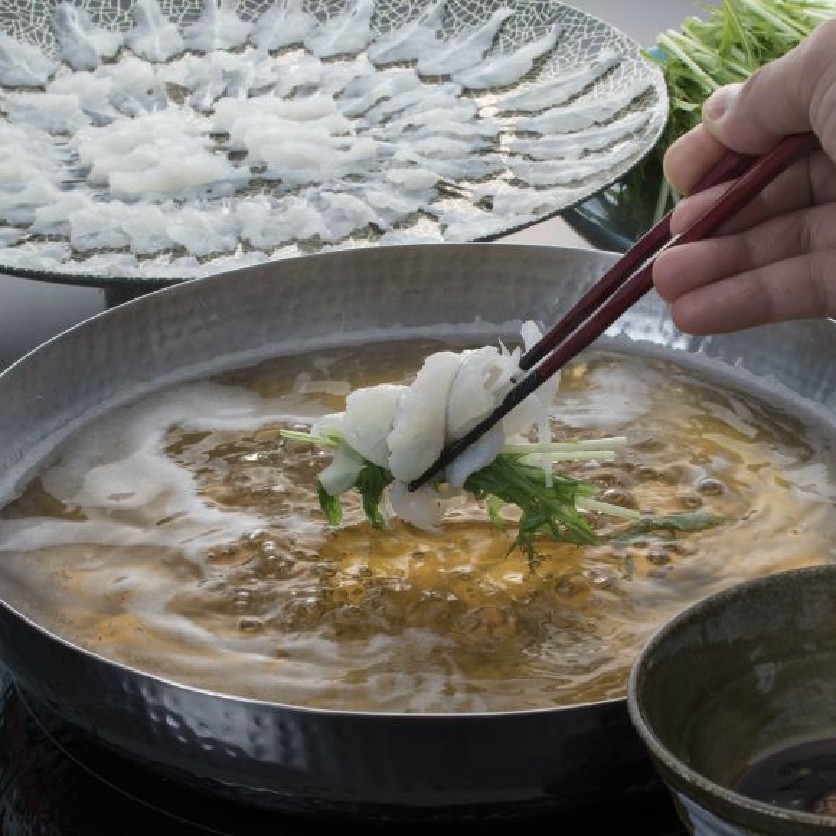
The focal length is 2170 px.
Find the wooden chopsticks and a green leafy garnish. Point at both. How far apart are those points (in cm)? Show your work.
Wooden chopsticks: at (632, 281), depth ≈ 68.5 cm
Green leafy garnish: at (519, 490), depth ≈ 69.3 cm
Offset across the image ≈ 7.5 cm
Depth offset = 69.3 − 68.5 = 0.8 cm
Total distance = √(offset across the image² + depth offset²) = √(7.5² + 0.8²) = 7.5 cm
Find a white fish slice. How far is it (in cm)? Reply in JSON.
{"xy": [580, 139], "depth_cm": 104.5}
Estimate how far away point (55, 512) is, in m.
0.741
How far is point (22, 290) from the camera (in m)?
1.019
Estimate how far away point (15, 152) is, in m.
1.040
